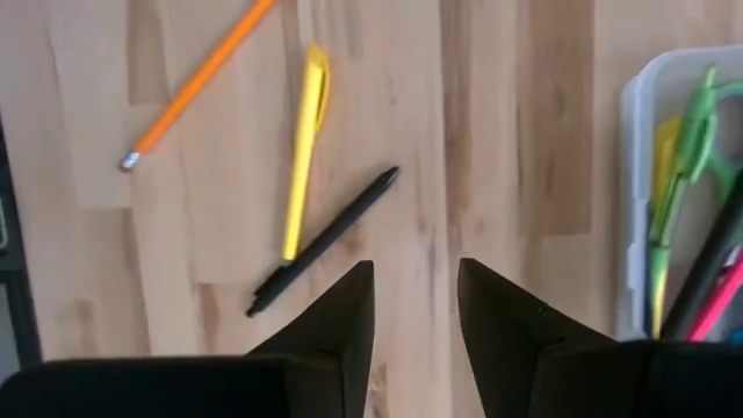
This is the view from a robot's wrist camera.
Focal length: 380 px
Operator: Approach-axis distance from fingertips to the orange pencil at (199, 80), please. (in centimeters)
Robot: 16.2 cm
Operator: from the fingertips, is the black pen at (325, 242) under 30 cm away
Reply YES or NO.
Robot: YES
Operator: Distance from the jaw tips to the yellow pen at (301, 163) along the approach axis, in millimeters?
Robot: 138 mm
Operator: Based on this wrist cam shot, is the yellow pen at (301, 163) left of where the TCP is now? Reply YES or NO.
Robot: YES
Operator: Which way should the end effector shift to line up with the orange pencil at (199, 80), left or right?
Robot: Left
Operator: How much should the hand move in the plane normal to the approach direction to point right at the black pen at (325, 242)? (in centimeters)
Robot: 4.5 cm to the left, then 5.0 cm down
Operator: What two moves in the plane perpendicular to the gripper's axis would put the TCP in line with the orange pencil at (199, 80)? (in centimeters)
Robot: 12.8 cm to the left, then 4.9 cm up
